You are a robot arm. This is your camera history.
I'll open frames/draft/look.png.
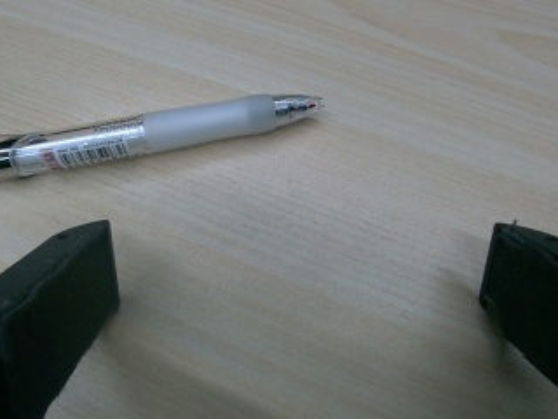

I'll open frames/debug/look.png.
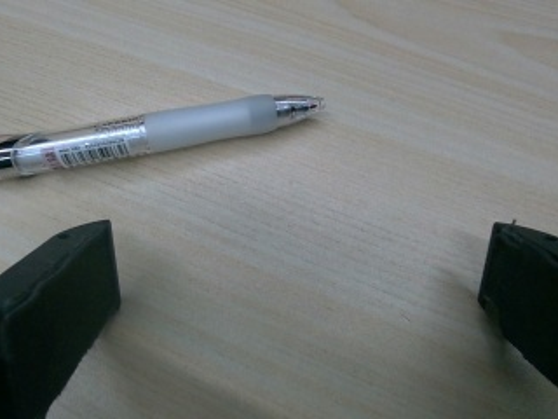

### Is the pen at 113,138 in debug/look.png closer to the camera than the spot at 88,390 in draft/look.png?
no

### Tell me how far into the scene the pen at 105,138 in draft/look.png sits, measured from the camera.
11.0cm

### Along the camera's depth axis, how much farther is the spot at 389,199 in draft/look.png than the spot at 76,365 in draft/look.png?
4.7cm

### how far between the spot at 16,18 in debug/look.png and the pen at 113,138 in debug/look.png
8.6cm

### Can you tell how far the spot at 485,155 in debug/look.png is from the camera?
12.3cm

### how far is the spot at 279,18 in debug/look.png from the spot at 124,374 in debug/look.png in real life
13.5cm

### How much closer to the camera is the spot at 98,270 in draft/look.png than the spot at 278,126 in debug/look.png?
4.6cm

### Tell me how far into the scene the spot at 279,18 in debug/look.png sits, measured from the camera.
14.9cm

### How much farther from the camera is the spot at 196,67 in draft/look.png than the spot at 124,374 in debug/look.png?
4.5cm

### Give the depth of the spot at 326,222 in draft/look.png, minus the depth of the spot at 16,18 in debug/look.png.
-3.5cm

